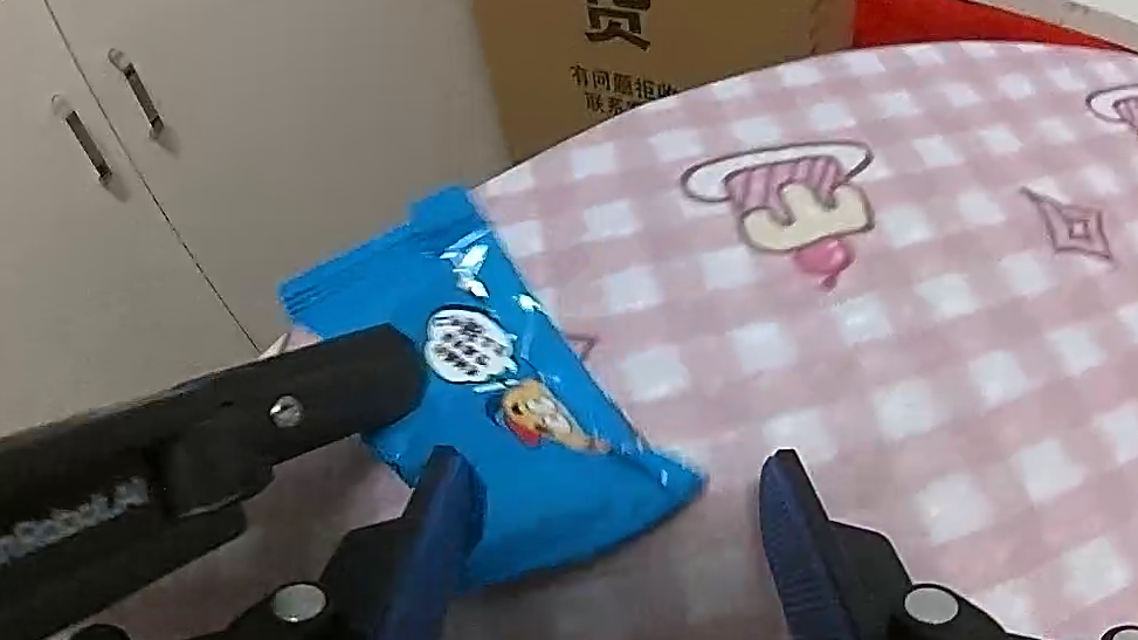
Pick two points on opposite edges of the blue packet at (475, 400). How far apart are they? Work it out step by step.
True size ≈ 4.3 cm
Endpoints: (384, 460), (566, 342)
Apparent size = √((566 - 384)² + (460 - 342)²) = 217 px
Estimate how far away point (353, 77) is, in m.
0.798
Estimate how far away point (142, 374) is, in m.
0.644
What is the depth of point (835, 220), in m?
0.174
